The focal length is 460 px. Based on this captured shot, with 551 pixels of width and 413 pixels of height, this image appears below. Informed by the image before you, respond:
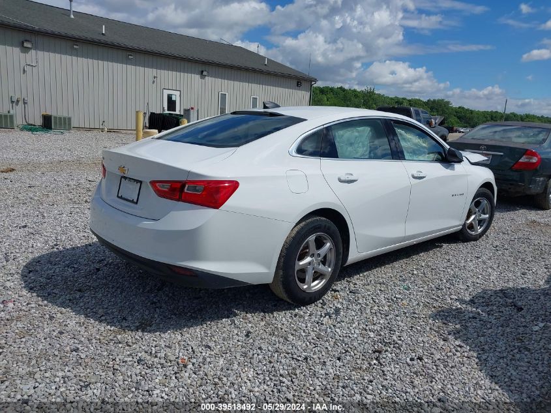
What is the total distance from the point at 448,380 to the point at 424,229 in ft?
7.13

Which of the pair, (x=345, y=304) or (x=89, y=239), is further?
(x=89, y=239)

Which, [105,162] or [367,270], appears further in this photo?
[367,270]

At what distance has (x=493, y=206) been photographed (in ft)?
19.9

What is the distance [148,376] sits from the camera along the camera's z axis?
2.73 m

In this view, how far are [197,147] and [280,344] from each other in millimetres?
1600

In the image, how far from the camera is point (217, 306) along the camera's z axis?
12.1 feet

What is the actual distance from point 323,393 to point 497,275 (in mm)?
2937

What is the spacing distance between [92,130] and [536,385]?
19.7 metres

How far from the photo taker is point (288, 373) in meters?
2.86

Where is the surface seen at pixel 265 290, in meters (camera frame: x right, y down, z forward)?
(-0.09, 0.75, 4.05)

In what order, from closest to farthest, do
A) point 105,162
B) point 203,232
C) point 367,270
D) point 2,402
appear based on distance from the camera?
point 2,402 < point 203,232 < point 105,162 < point 367,270

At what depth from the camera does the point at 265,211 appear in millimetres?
3217

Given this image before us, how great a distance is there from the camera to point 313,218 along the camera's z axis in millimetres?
3564

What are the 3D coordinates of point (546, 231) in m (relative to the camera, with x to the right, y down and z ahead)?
(4.06, 0.37, 6.85)

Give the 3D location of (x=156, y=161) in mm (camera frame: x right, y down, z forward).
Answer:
(-833, -316, 3211)

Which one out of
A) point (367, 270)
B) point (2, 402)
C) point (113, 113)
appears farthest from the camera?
point (113, 113)

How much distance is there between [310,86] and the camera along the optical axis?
2950 centimetres

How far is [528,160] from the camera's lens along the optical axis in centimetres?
773

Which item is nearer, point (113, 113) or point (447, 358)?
point (447, 358)

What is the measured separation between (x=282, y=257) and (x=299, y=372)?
86cm

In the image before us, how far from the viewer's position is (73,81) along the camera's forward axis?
18953 mm

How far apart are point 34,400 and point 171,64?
21.5 meters
